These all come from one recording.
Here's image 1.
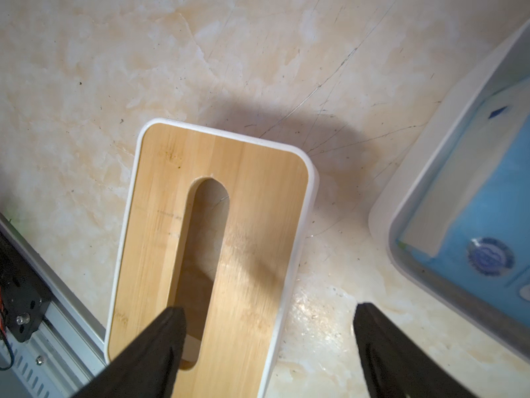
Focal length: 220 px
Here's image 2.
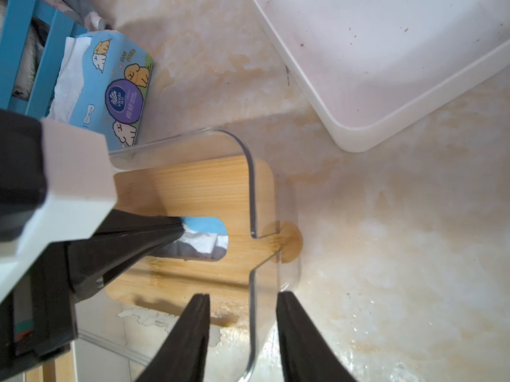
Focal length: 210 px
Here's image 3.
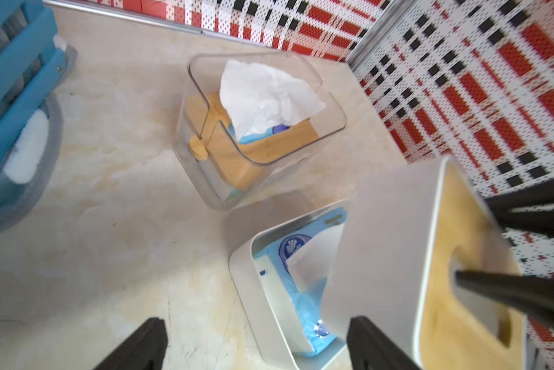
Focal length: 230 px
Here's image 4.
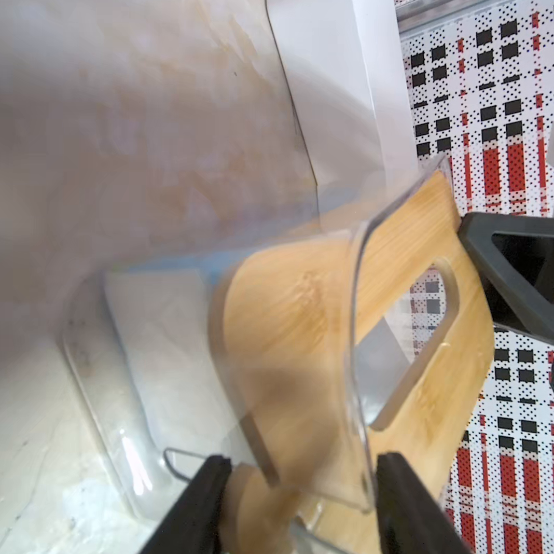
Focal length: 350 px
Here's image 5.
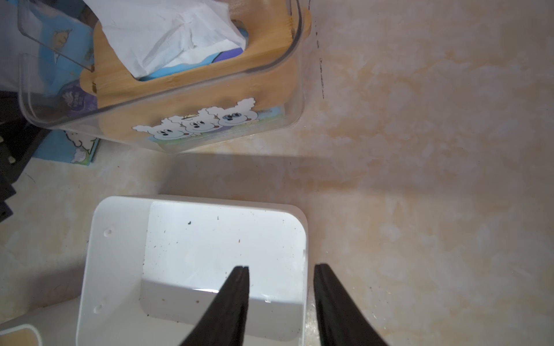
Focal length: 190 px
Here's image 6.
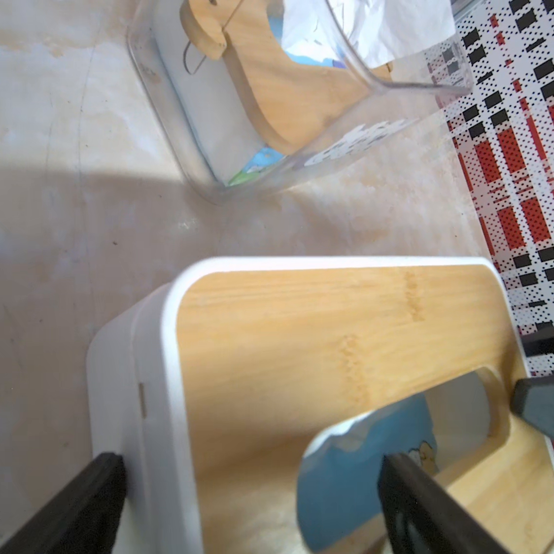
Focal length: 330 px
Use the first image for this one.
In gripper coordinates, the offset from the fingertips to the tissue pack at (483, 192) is 8.9 cm to the right, 4.8 cm up and 2.1 cm forward.
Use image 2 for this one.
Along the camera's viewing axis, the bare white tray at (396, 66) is 16.8 cm out.
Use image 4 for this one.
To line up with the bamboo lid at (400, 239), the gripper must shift right.
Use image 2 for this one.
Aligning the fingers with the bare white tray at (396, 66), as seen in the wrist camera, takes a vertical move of 9.3 cm up.
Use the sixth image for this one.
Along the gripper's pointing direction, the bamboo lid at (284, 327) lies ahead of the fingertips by 1.3 cm.
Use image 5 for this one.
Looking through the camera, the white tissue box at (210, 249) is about 20.6 cm away.
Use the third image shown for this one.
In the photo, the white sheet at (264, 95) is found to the right of the gripper.
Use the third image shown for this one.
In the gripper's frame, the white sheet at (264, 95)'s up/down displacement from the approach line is 7.0 cm up.
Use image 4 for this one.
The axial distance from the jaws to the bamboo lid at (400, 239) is 7.2 cm.
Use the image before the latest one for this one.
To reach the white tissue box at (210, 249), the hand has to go left.
